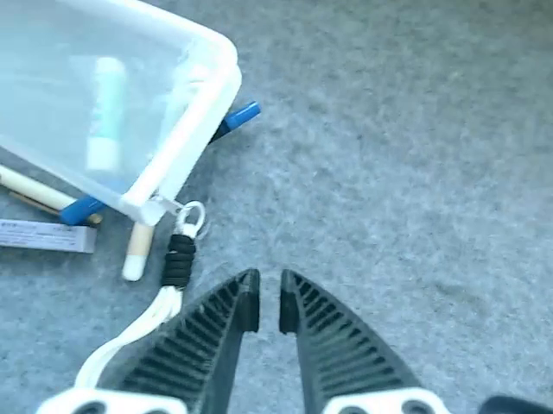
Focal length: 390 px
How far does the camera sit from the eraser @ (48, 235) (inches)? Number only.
8.9
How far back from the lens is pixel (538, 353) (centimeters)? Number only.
24.1
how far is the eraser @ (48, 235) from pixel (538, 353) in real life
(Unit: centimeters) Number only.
30.3
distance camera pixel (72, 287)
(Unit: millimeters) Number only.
230
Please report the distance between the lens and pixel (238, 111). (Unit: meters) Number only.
0.257
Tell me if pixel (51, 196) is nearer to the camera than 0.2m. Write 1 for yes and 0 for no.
0
